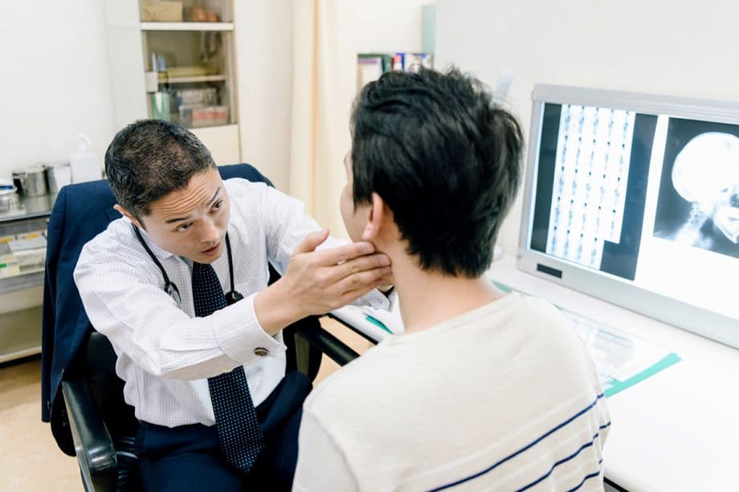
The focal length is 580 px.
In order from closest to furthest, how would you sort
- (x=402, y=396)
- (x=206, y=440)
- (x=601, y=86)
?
(x=402, y=396), (x=206, y=440), (x=601, y=86)

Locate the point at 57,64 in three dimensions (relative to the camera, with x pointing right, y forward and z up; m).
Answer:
(-1.46, 2.71, 0.85)

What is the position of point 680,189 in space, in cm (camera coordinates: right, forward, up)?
(75, 140, 14)

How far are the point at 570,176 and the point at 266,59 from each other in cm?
212

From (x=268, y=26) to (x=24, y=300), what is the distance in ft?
6.18

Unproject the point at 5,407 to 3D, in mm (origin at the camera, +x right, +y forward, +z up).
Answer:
(-1535, 2436, -680)

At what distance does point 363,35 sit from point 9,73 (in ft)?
6.57

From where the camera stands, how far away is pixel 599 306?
1.64 m

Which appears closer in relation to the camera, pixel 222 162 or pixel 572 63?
pixel 572 63

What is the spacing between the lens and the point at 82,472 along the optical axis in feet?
4.32

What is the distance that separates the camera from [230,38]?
10.1 ft

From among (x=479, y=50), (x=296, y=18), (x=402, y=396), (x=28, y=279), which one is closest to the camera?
(x=402, y=396)

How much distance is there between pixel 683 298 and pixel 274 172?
2.47 meters

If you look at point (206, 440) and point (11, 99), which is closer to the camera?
point (206, 440)

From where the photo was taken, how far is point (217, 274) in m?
1.40

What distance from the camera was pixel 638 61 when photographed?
5.29 ft

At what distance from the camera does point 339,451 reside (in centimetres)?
69

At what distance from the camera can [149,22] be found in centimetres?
277

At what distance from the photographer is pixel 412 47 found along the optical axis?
3.90 m

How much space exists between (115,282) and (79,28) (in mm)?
2071

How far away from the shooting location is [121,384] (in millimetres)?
1441

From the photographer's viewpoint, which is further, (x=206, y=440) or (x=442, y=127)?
(x=206, y=440)

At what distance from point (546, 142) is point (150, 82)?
6.82ft
